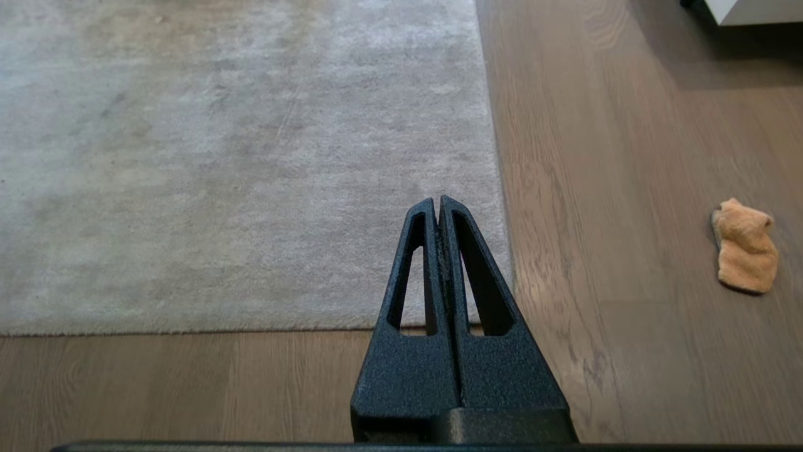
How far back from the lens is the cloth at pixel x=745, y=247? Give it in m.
I'd say 0.694 meters.
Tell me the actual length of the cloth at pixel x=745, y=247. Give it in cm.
15.6 centimeters.
